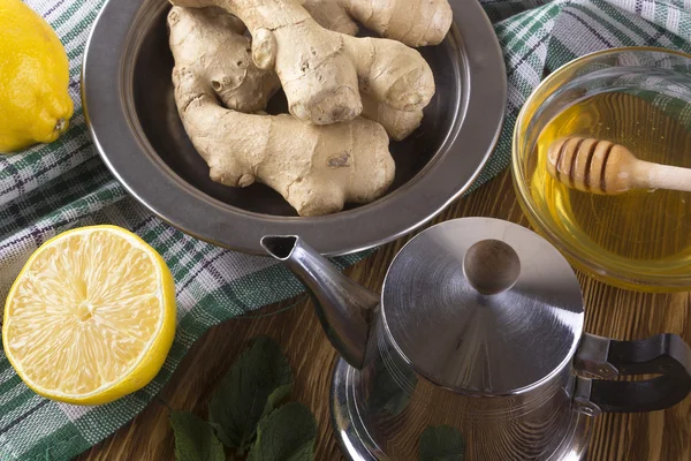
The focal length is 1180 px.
Prompt: How much distance separates the camera from point (x=364, y=136)?
A. 87.7 cm
B. 146.8 cm
C. 52.4 cm
Response: C

Prompt: What's the distance from my viewpoint to the teapot lid at (x=483, y=305)?
A. 76.5 cm
B. 41.0 cm
Response: B

Prompt: Estimate the camera's range to the mint leaf at (x=249, y=393).
A. 24.6 cm
B. 12.2 cm
C. 49.5 cm
Response: C

Prompt: Find the depth of the ginger root at (x=270, y=137).
A. 106.9 cm
B. 36.3 cm
C. 74.6 cm
D. 52.1 cm
Response: D

Prompt: Of point (x=404, y=269) and point (x=458, y=69), which lies nearer to the camera?
A. point (x=458, y=69)
B. point (x=404, y=269)
Response: B

Prompt: Along the viewing direction, how far away is the teapot spout at (x=329, y=295)?
A. 17.6 cm
B. 44.0 cm
C. 27.8 cm
Response: B

Prompt: does the camera sit more than 20 cm from point (x=548, y=288)
A. No
B. Yes
Response: B

